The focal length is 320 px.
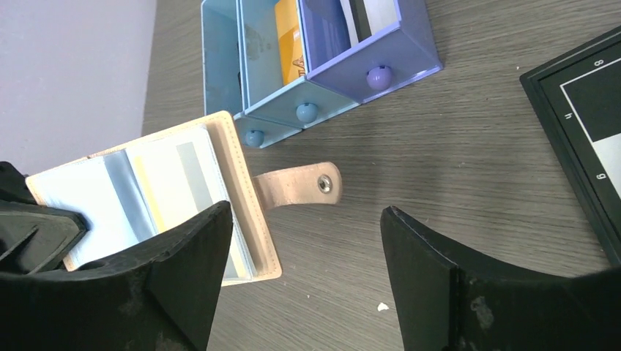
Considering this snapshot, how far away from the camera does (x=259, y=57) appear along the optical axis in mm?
305

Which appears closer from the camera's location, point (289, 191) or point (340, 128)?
point (289, 191)

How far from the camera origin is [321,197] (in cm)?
17.4

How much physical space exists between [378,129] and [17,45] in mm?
679

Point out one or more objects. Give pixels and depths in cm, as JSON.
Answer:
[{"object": "tray", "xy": [278, 106], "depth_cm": 27.1}, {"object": "card holder", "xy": [244, 186], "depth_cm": 17.6}]

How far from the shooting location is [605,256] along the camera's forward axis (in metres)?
0.171

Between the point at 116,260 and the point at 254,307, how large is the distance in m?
0.312

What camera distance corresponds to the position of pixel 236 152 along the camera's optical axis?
0.578 ft

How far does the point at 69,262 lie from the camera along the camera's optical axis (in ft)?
0.709

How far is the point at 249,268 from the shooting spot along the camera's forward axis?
18.2 cm

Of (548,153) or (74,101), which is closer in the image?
(548,153)

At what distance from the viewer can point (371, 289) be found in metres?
0.267

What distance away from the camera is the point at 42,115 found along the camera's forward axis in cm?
59.3

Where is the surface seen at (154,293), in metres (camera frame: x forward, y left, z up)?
(0.077, 0.039, -0.029)

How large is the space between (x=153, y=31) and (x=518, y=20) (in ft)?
2.225

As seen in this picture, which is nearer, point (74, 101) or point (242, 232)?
point (242, 232)

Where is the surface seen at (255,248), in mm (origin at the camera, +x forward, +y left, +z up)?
(181, 33, -41)

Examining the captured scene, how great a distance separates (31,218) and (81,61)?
1.862 ft
